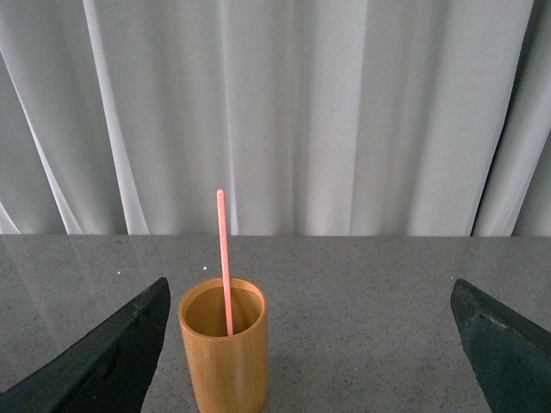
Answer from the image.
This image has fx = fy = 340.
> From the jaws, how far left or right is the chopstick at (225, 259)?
Left 2.3 inches.
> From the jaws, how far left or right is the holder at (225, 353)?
Left 2.0 inches.
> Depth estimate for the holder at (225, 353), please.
11.4 inches.
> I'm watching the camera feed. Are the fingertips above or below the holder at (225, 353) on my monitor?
Above.
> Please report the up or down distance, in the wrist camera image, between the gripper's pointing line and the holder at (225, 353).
Down 7.1 inches.
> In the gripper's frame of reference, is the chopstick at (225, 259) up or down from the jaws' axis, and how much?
Down 5.7 inches.
